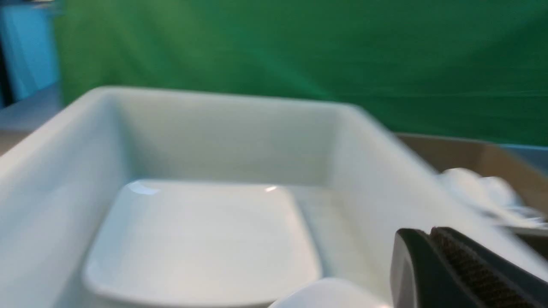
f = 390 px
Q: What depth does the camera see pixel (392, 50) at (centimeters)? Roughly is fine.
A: 61 cm.
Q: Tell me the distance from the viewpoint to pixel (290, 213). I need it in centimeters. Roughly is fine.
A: 50 cm.
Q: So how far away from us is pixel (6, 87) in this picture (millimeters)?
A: 856 mm.
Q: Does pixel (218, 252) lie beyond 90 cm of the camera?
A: No.
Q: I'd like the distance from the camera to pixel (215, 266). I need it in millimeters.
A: 392 mm.
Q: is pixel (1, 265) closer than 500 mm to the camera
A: Yes.
